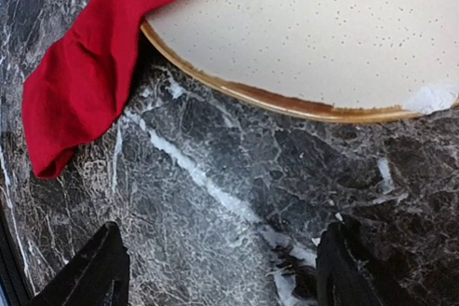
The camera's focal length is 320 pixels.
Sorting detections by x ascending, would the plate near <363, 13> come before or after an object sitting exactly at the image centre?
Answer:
After
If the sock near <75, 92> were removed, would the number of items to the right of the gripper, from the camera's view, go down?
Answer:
No
